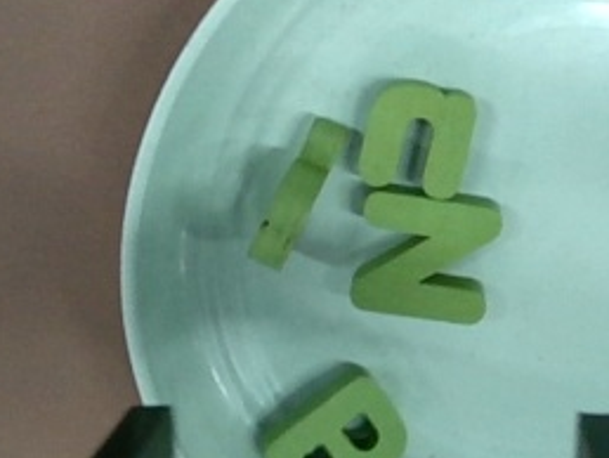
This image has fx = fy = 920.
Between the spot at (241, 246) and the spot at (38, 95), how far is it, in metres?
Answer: approximately 0.055 m
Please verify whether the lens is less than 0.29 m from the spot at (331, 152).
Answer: yes
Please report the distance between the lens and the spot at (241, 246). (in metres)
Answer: approximately 0.211 m
